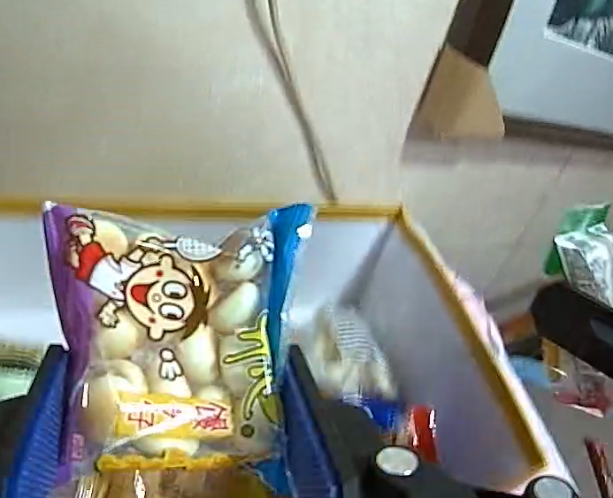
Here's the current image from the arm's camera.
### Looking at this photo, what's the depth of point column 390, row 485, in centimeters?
7.6 cm

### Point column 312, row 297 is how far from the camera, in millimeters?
464 mm

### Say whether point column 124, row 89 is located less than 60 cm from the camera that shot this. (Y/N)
Y

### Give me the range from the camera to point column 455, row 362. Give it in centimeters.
36.3 cm

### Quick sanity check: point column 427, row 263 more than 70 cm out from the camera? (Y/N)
N

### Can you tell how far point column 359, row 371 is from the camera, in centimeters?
38.1 cm

